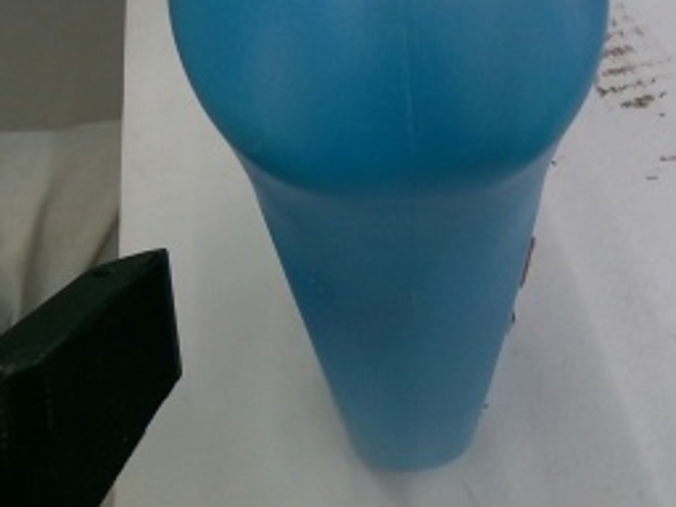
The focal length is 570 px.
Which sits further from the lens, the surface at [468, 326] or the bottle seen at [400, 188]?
surface at [468, 326]
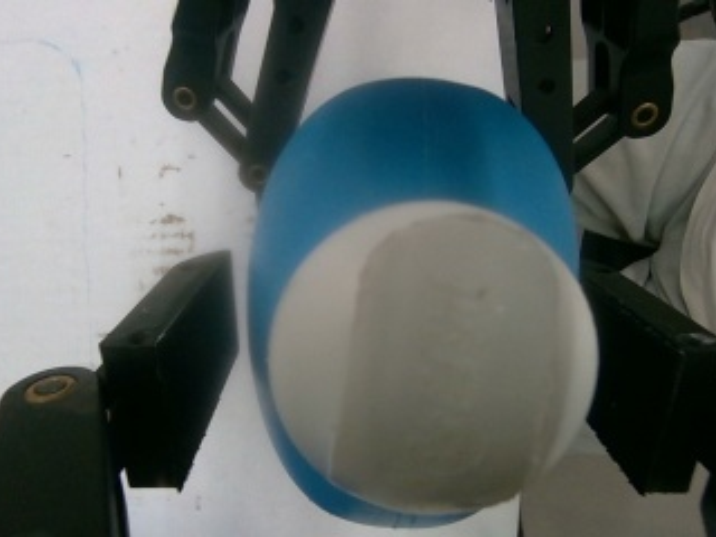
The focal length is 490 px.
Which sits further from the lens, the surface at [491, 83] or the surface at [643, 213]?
surface at [643, 213]
